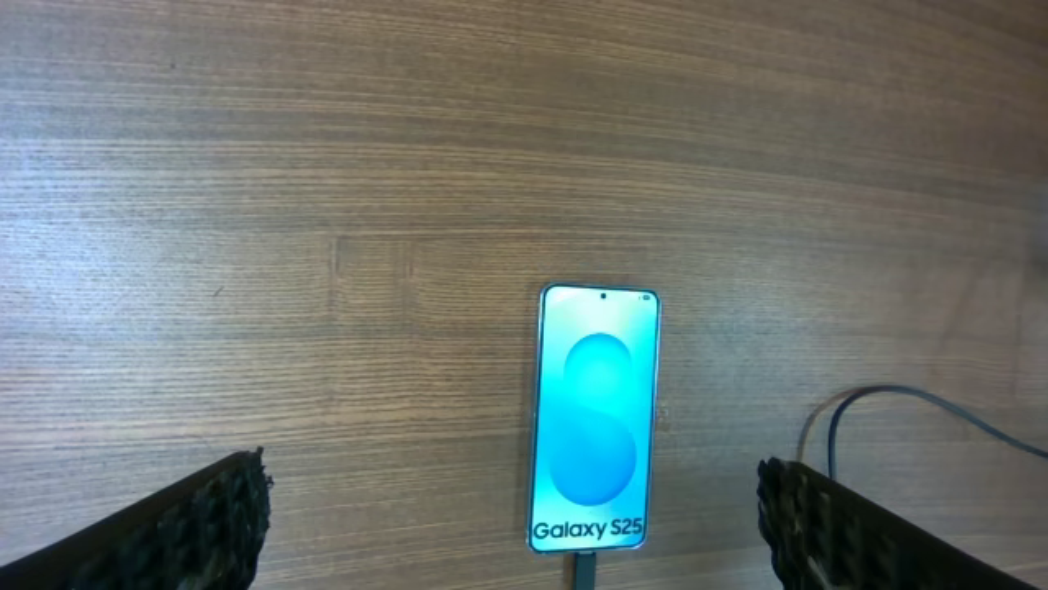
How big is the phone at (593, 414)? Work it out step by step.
Real size ≈ 14.4 cm
Endpoints: (586, 549), (601, 287)
Size in the image = sqrt((601 - 586)^2 + (549 - 287)^2) = 262 px
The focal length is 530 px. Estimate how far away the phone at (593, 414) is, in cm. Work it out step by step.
Distance from the camera = focal length * real size / size in the image = 530 * 14.4 / 262 = 29.1 cm
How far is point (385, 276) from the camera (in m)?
0.27
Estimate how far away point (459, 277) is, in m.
0.28
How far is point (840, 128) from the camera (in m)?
0.35
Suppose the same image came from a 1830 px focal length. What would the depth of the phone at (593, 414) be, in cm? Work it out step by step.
Distance from the camera = focal length * real size / size in the image = 1830 * 14.4 / 262 = 100.6 cm
